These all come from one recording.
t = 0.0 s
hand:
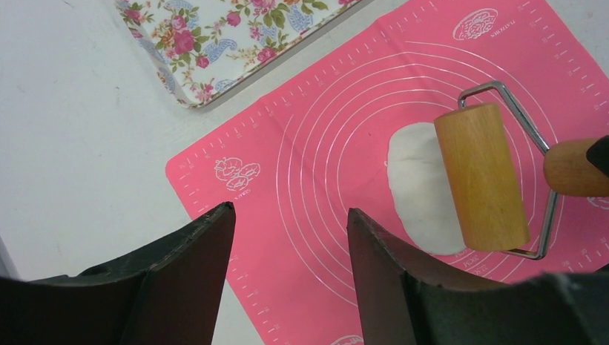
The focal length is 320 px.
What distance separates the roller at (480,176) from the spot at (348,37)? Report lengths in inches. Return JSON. {"estimate_in": 7.7}
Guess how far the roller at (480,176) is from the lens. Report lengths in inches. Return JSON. {"estimate_in": 7.8}
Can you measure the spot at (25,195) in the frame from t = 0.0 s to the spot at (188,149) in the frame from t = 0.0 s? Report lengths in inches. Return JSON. {"estimate_in": 7.6}
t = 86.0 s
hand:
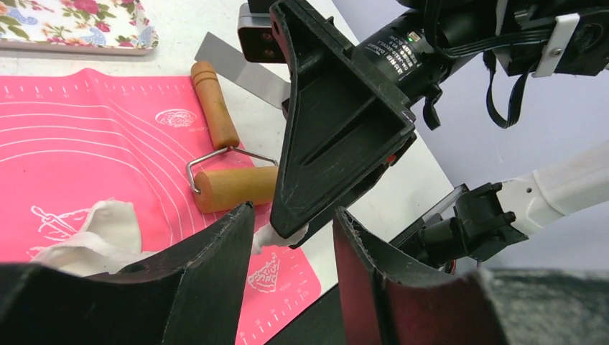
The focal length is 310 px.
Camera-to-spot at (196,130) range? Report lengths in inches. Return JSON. {"estimate_in": 13.8}
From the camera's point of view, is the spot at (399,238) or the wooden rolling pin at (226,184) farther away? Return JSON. {"estimate": "spot at (399,238)"}
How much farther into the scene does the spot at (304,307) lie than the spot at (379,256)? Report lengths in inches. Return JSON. {"estimate_in": 9.4}
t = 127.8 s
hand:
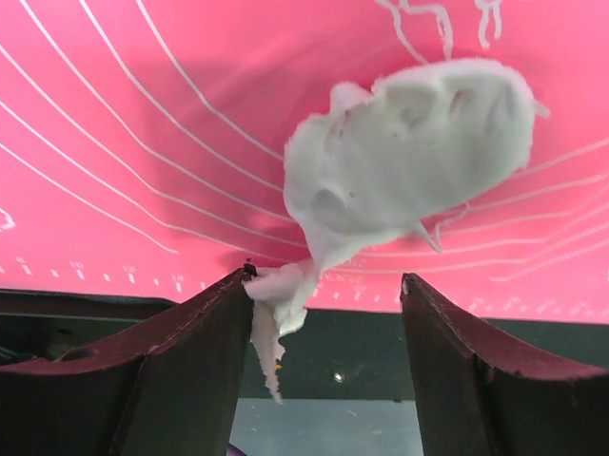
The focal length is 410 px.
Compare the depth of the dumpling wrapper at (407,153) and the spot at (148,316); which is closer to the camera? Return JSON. {"estimate": "dumpling wrapper at (407,153)"}
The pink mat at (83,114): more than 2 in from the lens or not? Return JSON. {"estimate": true}
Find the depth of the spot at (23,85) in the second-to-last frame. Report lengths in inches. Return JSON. {"estimate_in": 10.3}
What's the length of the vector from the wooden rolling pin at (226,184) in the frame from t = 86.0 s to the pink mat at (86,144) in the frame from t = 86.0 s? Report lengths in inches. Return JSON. {"estimate_in": 4.9}
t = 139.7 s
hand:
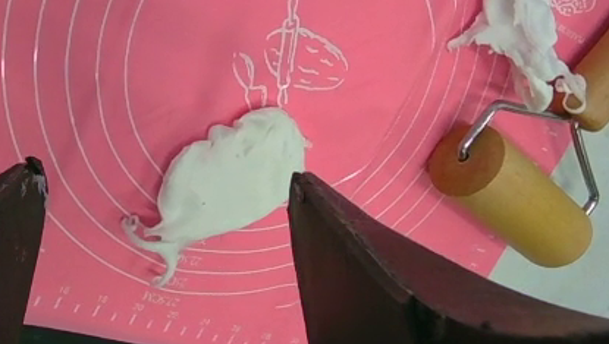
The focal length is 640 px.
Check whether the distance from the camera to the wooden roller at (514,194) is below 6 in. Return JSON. {"estimate": false}
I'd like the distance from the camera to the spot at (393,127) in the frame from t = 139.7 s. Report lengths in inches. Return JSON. {"estimate_in": 12.8}
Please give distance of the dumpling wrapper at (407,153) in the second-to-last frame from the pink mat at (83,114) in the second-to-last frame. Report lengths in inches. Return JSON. {"estimate_in": 3.4}
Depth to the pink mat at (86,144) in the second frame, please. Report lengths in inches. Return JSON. {"estimate_in": 10.6}
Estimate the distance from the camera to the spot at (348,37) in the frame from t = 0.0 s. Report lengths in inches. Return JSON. {"estimate_in": 12.6}
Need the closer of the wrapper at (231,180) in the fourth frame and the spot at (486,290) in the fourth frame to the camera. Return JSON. {"estimate": "spot at (486,290) in the fourth frame"}
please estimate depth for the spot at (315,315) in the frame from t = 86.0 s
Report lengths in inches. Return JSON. {"estimate_in": 13.0}
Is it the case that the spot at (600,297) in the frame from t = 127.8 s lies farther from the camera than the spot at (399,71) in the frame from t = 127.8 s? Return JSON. {"estimate": true}
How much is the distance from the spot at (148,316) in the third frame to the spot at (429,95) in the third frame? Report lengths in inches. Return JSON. {"estimate_in": 6.1}
